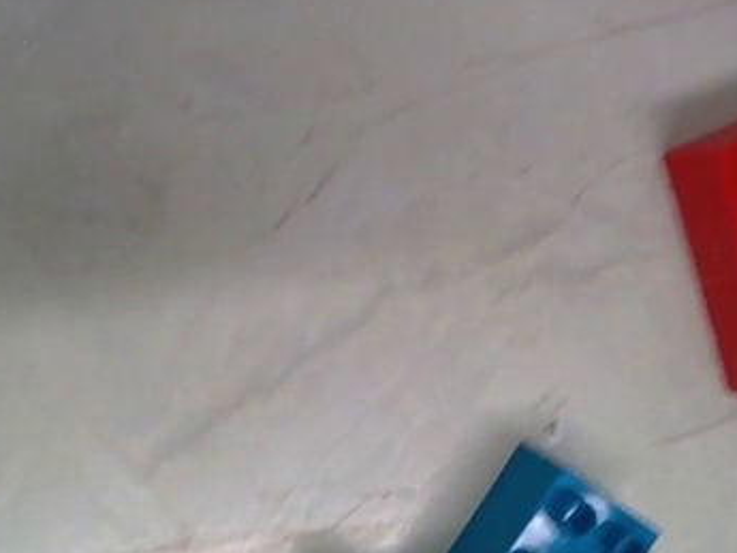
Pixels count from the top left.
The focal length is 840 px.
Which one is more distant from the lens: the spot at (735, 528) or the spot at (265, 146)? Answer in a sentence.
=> My answer is the spot at (735, 528).
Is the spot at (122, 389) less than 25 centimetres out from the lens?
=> yes
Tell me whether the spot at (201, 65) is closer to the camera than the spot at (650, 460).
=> yes
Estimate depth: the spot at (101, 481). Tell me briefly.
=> 16.6 centimetres, roughly.
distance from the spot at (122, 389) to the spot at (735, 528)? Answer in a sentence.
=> They're about 16.1 centimetres apart.
